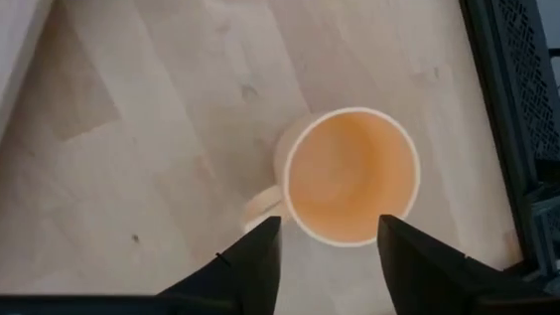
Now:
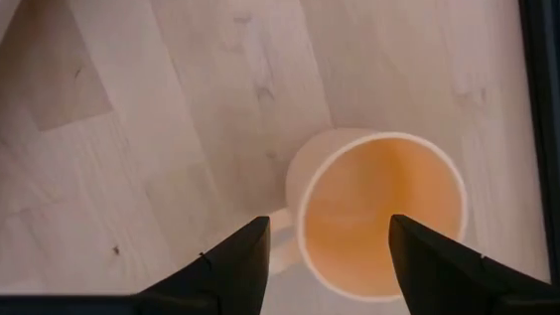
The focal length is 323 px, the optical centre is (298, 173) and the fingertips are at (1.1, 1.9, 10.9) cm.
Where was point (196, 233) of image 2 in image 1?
[202, 216]
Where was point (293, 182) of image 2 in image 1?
[278, 162]
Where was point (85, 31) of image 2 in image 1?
[92, 53]
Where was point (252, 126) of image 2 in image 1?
[240, 119]
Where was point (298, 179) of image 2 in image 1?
[281, 158]
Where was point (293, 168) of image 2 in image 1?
[278, 151]
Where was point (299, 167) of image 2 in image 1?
[283, 147]
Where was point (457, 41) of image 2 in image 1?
[408, 30]
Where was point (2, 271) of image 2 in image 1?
[39, 266]
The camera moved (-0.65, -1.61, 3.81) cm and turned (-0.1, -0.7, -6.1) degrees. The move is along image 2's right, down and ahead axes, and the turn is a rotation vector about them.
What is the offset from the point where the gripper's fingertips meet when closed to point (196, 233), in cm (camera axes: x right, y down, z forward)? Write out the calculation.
Match in image 1: (202, 216)
Lens distortion: small
Corrected for the turn = (202, 216) rotated by (0.1, 0.7, 6.1) degrees = (202, 205)
Disparity in y = 205 - 233 = -28 px
Pixels from centre = 205 - 173 = 32 px
Depth = (focal length · move down - pixels from centre · move ahead) / disparity = (323 · (-1.61) - 32 · 3.81) / (-28) = (-520.03 - 121.92) / (-28) = -641.95 / (-28) = 22.9 cm
Right of the camera = (x - centre x) · depth / focal length = (196 - 298) · 22.9 / 323 = -7.2 cm
Down from the camera = (y - centre y) · depth / focal length = (233 - 173) · 22.9 / 323 = 4.3 cm
Offset = (right, down, depth) - fingertips = (-7.2, 4.3, 22.9) - (1.1, 1.9, 10.9) = (-8.3, 2.4, 12.0) cm
Between the fingers? no
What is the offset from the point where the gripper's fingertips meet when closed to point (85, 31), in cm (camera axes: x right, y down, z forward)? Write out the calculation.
Match in image 1: (92, 53)
Lens distortion: small
Corrected for the turn = (92, 53) rotated by (0.1, 0.7, 6.1) degrees = (111, 32)
Disparity in x = 111 - 85 = 26 px
Pixels from centre = 111 - 298 = -187 px
Depth = (focal length · move right - pixels from centre · move ahead) / disparity = (323 · (-0.65) - (-187) · 3.81) / 26 = (-209.95 - (-712.47)) / 26 = 502.52 / 26 = 19.3 cm
Right of the camera ≈ -12.9 cm
Down from the camera ≈ -8.6 cm
Offset = (right, down, depth) - fingertips = (-12.9, -8.6, 19.3) - (1.1, 1.9, 10.9) = (-14.0, -10.5, 8.4) cm
Between the fingers? no
